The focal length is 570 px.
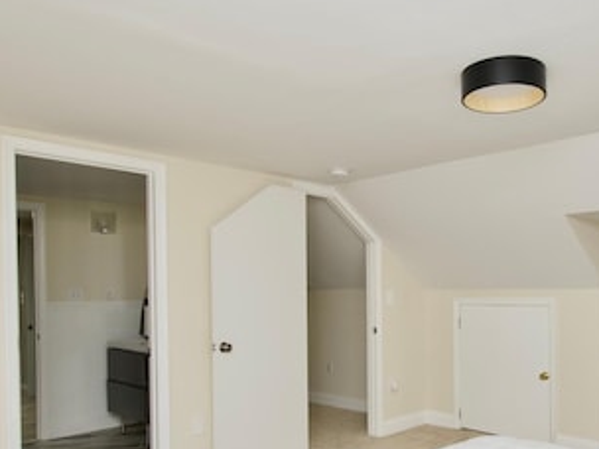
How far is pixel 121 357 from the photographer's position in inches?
212

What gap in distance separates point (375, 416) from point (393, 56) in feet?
11.7

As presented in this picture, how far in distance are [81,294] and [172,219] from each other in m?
2.15

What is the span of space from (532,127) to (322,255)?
3.23 meters

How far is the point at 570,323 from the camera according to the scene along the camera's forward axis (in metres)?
4.19

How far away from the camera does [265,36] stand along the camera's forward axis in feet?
6.91

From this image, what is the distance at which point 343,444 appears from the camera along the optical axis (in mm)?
4675

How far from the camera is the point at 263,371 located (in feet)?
13.5

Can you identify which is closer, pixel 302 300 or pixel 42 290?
pixel 302 300

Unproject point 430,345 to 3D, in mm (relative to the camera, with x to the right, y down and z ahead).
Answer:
(1267, 1167, 5287)

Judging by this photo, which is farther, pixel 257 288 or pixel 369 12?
pixel 257 288

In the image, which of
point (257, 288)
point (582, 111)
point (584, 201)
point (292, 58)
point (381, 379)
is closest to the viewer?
point (292, 58)

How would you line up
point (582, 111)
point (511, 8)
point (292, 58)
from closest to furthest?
point (511, 8)
point (292, 58)
point (582, 111)

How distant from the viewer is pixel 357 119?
9.79ft

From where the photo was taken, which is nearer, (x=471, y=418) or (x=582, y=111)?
(x=582, y=111)

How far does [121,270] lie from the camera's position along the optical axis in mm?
5849

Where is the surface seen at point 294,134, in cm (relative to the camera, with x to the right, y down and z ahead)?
(0, -49, 332)

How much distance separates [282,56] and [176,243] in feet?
6.45

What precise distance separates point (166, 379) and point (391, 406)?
213cm

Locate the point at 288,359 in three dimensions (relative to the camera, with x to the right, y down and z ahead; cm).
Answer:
(-6, 101, 426)

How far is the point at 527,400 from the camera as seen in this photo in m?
4.42

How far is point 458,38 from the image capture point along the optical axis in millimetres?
2009

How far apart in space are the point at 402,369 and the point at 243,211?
218cm
